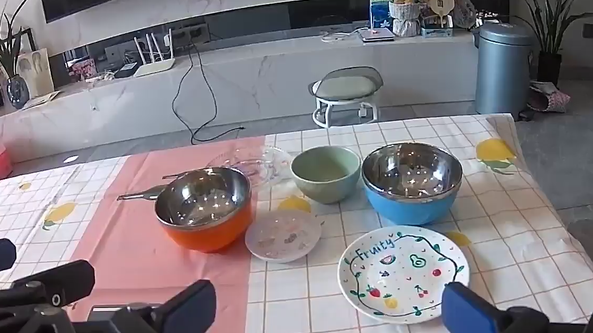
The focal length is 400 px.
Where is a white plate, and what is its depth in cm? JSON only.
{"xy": [396, 273], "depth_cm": 42.1}
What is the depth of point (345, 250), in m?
0.448
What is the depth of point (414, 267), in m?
0.424
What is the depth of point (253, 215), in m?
0.538
